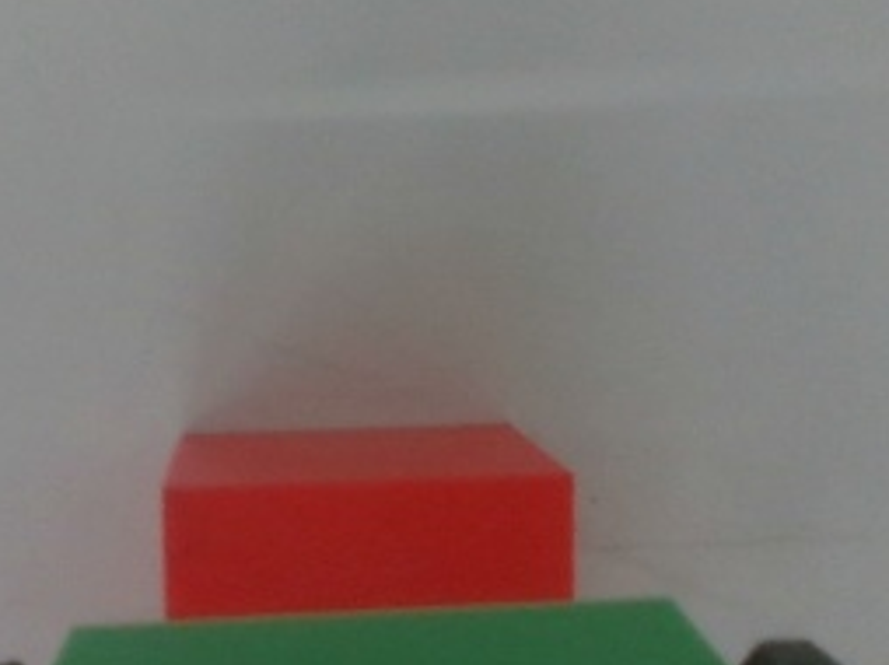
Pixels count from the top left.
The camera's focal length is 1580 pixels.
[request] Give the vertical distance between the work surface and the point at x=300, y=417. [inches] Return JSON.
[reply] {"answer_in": 0.0}
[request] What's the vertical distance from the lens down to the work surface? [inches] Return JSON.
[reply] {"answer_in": 9.2}
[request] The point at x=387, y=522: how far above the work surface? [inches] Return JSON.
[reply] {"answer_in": 2.1}
